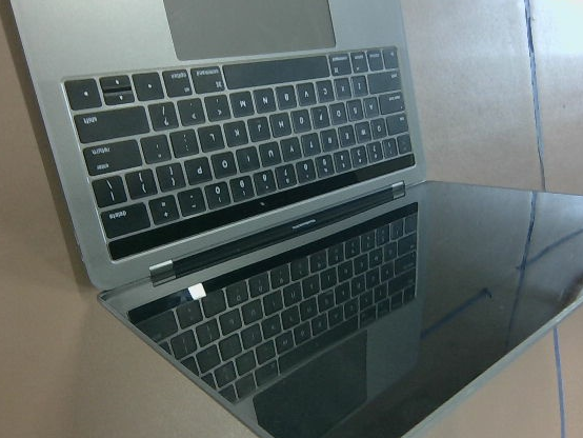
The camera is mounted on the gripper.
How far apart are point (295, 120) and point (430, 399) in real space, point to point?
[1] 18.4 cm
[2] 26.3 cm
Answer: [2] 26.3 cm
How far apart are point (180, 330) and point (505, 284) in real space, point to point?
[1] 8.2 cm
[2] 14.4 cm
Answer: [2] 14.4 cm
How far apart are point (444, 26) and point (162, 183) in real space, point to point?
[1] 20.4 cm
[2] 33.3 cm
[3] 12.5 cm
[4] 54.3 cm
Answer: [2] 33.3 cm
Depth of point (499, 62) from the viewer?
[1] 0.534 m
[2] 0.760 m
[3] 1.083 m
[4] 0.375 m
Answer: [1] 0.534 m
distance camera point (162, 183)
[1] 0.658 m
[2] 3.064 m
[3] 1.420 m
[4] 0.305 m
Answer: [4] 0.305 m
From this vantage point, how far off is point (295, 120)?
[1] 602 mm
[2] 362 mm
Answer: [2] 362 mm
